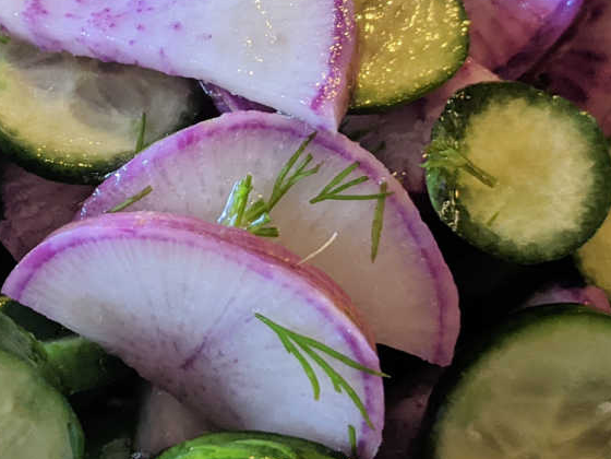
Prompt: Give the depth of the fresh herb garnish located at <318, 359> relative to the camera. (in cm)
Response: ~14.0 cm.

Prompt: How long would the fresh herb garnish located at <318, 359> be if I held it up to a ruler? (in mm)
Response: ~18 mm.

